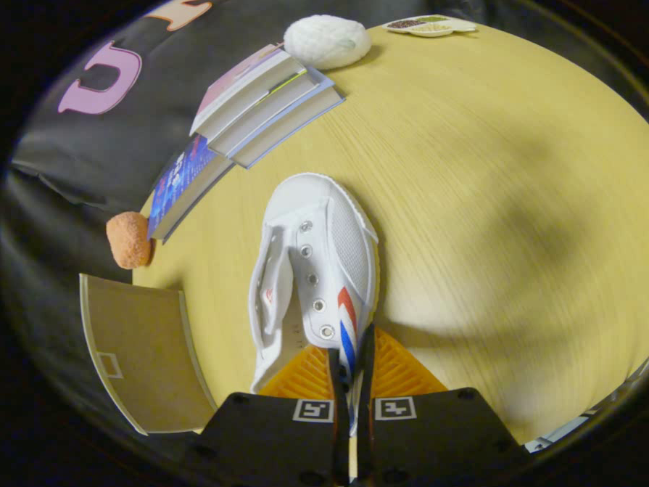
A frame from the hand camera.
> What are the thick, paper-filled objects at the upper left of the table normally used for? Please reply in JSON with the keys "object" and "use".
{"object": "books", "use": "reading"}
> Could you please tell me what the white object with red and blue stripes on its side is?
A shoe (sneaker).
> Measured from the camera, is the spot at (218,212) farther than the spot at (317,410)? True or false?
True
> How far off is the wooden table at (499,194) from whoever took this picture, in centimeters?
13.5 cm
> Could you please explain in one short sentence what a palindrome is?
A palindrome is a word or phrase that reads the same forwards and backwards, such as "level".
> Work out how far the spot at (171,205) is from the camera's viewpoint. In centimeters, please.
35.0 cm
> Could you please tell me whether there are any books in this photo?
Yes, there are.
